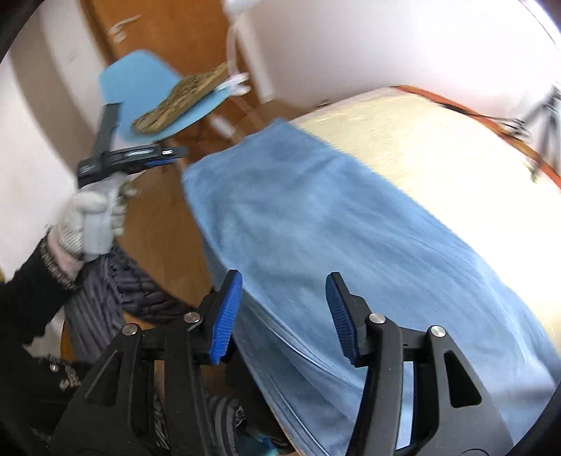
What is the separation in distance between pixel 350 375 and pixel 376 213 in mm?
155

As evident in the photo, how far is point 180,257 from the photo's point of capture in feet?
2.946

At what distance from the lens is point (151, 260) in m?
0.939

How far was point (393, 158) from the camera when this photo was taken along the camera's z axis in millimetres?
263

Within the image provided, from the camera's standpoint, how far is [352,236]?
203mm

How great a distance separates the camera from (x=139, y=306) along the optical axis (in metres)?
0.317

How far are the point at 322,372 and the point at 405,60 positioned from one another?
623mm

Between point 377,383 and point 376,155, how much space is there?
28.8cm

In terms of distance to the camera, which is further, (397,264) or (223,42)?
(223,42)

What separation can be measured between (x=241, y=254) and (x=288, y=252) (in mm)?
50

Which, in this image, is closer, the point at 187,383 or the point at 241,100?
the point at 187,383

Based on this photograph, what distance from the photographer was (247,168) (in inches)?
12.68

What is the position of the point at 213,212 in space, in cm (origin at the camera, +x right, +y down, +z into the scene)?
(-8.9, -1.6, 28.0)

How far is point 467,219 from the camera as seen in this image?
17.5cm

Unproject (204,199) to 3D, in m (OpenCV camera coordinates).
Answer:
(-0.110, -0.035, 0.302)

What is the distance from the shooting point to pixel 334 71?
0.594 metres

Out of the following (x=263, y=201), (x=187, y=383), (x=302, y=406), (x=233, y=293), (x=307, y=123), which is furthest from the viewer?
(x=307, y=123)

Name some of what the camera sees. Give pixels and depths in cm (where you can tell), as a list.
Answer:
- pants (332, 227): 21.5 cm
- straw mat (438, 147): 25.4 cm
- blue chair (157, 95)
